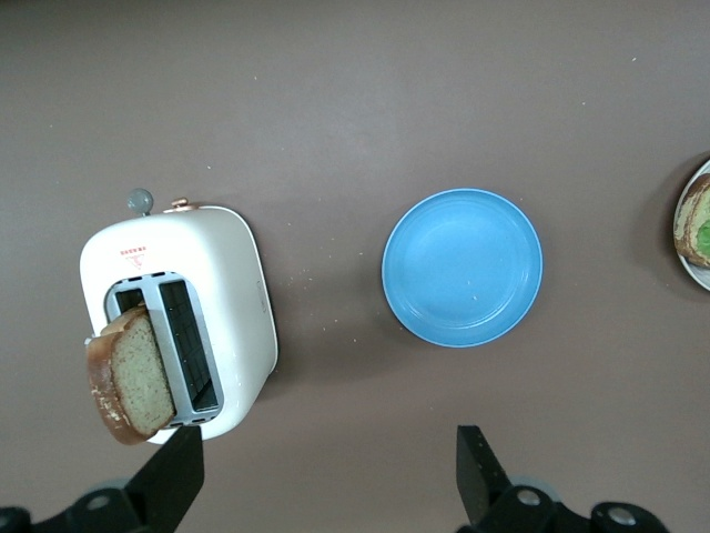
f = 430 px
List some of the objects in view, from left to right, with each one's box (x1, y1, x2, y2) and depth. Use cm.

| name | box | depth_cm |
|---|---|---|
| white toaster | [80, 190, 277, 444] | 38.8 |
| bread slice | [87, 305, 175, 444] | 35.3 |
| blue plate | [382, 189, 542, 348] | 54.7 |

